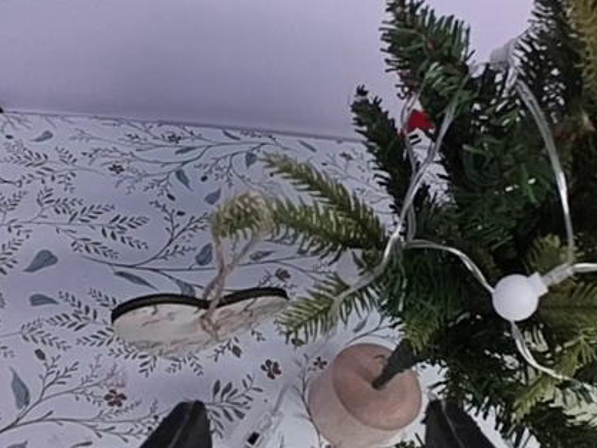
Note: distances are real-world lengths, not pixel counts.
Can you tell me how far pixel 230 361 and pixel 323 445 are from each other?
9.9cm

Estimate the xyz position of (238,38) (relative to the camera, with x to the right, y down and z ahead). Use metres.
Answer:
(-0.071, -0.217, 0.544)

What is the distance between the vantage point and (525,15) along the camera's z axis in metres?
0.668

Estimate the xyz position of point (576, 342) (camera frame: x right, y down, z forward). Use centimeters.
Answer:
(11.4, 5.2, 17.7)

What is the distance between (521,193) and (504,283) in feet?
0.106

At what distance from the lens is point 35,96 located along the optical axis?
0.500 m

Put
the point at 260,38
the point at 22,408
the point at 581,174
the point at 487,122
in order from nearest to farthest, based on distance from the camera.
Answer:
1. the point at 581,174
2. the point at 487,122
3. the point at 22,408
4. the point at 260,38

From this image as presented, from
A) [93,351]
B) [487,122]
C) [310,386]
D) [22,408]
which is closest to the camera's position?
[487,122]

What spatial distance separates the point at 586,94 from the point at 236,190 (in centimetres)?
41.7

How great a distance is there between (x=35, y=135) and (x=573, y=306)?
50.6 cm

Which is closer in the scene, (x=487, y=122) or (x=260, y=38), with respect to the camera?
(x=487, y=122)

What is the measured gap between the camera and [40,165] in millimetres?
443

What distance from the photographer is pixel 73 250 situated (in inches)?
15.50

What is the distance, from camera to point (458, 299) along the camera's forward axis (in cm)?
19.7

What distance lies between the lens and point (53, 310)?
0.347 metres

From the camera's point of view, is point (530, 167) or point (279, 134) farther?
point (279, 134)

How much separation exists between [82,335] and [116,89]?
1.030 ft

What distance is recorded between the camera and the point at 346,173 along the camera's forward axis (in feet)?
2.081

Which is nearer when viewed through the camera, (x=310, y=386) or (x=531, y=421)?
(x=531, y=421)

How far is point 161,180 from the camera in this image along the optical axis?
49.6 cm

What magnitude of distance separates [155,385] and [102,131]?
303 mm

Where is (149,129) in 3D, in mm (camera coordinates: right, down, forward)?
(-174, -108, 547)

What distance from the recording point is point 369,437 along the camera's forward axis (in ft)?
1.111
